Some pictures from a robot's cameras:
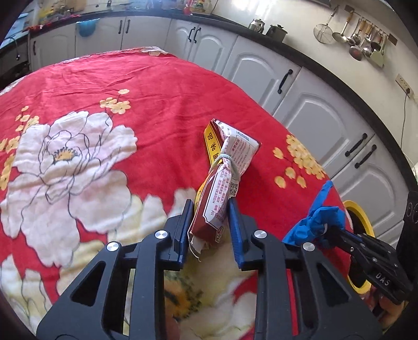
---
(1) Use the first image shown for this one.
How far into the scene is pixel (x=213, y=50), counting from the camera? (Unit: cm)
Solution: 79.6 cm
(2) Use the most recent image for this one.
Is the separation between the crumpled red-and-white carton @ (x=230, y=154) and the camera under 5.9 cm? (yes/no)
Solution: no
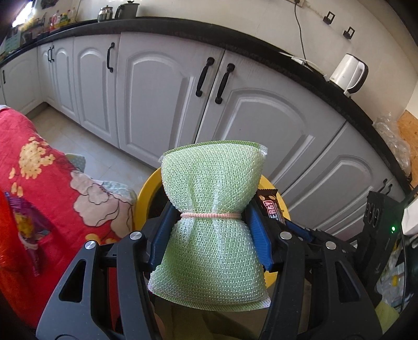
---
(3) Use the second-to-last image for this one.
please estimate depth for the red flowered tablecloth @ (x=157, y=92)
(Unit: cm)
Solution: 21.3 cm
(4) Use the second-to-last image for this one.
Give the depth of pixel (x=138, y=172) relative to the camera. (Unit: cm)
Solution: 12.6 cm
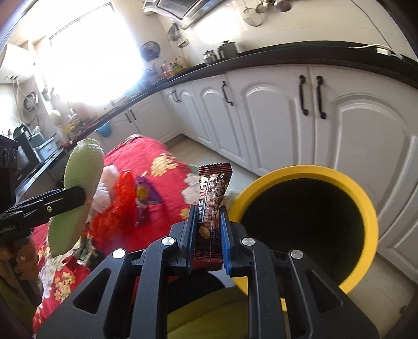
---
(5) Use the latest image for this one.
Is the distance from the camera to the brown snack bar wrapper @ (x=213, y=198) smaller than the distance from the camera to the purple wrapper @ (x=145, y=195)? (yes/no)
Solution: yes
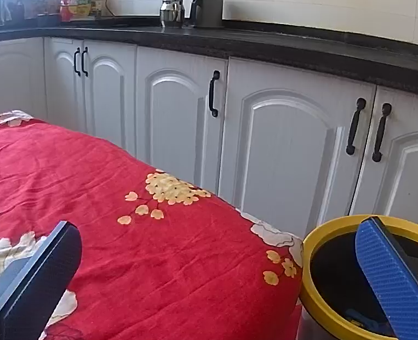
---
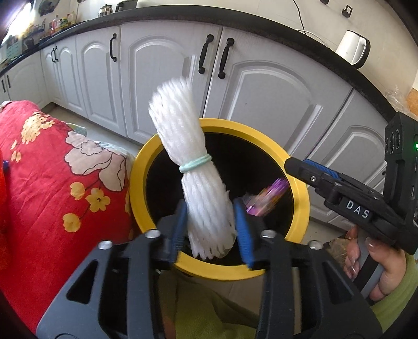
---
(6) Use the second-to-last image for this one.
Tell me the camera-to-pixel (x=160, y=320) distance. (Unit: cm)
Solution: 26.2 cm
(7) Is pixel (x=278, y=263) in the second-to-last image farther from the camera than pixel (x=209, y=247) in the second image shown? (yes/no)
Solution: yes
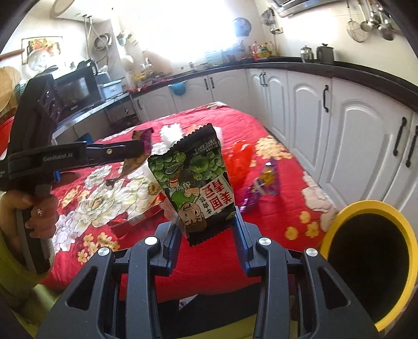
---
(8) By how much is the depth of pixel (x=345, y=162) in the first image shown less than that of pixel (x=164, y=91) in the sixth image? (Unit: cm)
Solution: 103.3 cm
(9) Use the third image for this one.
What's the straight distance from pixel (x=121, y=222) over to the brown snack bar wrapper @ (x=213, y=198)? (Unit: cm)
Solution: 20.6 cm
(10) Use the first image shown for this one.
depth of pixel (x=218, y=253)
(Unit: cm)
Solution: 10.7 cm
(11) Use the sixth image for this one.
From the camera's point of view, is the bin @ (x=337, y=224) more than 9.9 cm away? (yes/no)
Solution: yes
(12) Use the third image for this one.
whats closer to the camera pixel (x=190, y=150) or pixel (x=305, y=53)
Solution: pixel (x=305, y=53)
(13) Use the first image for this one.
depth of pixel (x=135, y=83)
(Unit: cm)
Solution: 21.4 cm
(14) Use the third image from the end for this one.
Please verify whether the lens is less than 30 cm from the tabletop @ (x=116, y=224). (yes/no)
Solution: no
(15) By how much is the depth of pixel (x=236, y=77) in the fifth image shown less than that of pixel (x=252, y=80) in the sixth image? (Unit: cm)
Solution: 96.3 cm
